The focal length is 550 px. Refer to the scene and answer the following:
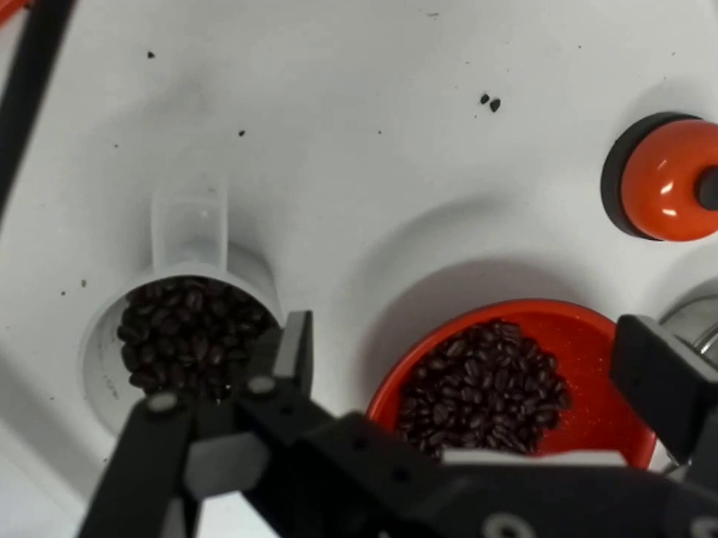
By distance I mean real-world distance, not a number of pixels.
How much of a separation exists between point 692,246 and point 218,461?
320 mm

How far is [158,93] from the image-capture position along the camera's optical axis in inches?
10.29

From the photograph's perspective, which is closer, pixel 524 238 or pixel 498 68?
pixel 498 68

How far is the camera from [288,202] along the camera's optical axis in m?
0.286

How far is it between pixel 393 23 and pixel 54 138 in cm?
17.1

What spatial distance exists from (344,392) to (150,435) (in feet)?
0.758

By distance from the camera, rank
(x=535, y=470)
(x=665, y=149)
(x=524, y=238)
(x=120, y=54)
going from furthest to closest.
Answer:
(x=524, y=238)
(x=665, y=149)
(x=120, y=54)
(x=535, y=470)

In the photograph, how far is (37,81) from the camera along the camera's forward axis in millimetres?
251

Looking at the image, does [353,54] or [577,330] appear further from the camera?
[577,330]

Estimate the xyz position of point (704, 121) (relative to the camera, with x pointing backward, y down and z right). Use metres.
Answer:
(-0.285, -0.076, 0.178)

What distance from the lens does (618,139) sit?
30.3cm

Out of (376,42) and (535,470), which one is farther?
(376,42)

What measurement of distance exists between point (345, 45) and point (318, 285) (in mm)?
124

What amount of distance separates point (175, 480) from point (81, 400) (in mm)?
248

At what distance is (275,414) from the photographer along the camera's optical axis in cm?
10.8

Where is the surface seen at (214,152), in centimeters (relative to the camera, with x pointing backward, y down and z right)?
(-27.3, -5.8, -7.2)

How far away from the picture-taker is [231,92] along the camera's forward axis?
0.266m

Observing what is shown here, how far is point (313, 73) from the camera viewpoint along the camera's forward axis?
0.270 meters

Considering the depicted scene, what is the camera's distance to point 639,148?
289 mm

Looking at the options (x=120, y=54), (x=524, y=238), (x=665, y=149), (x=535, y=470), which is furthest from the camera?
(x=524, y=238)

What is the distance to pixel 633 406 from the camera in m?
0.150

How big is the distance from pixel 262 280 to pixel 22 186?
0.123 metres

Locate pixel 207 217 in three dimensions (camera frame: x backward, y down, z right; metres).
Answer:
(-0.282, -0.026, -0.078)
